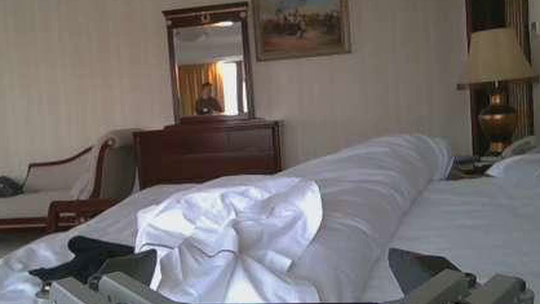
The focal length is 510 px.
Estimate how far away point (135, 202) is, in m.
2.162
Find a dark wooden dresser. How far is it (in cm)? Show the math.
Location: (194, 152)
Opposite edges: (137, 157), (280, 141)
Apparent size = √((280 - 137)² + (157 - 141)²) = 144 px
Real size ≈ 114.2 cm
Depth = focal length × real size / apparent size = 510 × 114.2 / 144 = 404.5 cm
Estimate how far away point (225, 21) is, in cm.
431.0
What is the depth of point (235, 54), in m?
4.334
